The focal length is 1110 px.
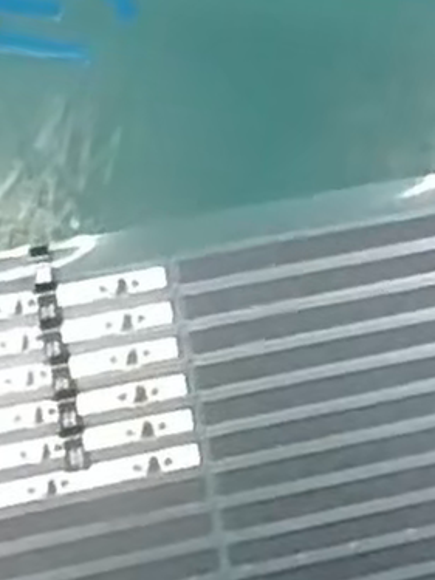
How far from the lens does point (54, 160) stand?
203mm

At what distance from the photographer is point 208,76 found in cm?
20.4

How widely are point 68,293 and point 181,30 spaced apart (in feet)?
0.172

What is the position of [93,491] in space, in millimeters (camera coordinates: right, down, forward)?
(-22, 36, 206)

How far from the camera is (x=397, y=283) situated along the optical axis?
0.691 feet

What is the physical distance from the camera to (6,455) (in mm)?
204

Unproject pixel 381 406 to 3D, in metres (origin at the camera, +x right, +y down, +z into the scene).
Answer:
(0.031, 0.022, 0.212)

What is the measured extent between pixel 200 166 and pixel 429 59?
48mm

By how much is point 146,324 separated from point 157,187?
0.025 meters

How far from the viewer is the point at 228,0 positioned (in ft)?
0.668

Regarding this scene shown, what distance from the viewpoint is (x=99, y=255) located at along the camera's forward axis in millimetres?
204

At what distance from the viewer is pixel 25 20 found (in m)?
0.201

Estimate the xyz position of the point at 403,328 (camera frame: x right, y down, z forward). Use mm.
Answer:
(35, 7, 211)

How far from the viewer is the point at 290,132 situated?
20.7 centimetres

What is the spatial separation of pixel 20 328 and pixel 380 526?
7.5cm

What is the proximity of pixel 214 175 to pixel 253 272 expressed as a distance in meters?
0.020

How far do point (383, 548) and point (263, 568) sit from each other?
0.022 m

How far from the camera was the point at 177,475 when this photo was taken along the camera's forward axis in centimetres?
20.8
